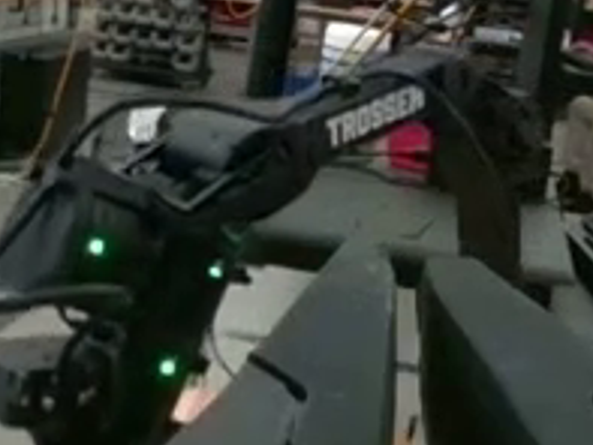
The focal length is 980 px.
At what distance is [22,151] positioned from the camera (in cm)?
386.8

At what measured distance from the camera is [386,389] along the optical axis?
74mm

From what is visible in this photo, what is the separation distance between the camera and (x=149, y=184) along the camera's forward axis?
48.3 centimetres

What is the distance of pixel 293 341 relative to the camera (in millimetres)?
81

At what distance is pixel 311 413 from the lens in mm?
69

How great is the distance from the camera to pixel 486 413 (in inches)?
3.10
